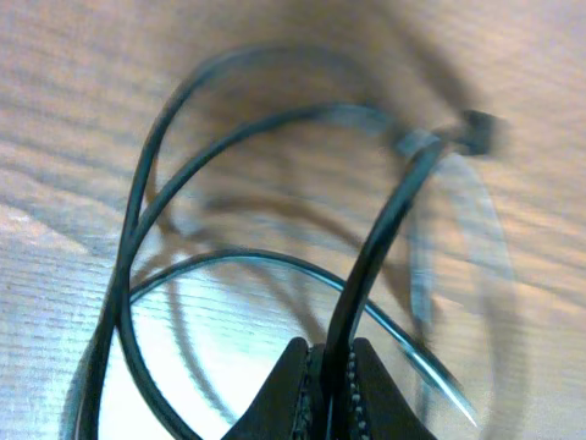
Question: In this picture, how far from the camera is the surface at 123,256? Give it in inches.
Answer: 6.2 inches.

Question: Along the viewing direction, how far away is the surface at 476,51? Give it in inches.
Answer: 6.6 inches.

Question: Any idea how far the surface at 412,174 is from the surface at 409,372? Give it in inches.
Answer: 3.6 inches.

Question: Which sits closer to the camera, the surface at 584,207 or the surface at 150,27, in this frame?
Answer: The surface at 150,27.

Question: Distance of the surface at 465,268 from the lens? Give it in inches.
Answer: 6.9 inches.

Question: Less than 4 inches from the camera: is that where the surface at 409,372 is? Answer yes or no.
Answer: No.

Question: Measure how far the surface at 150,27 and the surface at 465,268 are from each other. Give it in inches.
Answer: 6.5 inches.

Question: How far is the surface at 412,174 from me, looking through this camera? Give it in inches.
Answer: 6.6 inches.

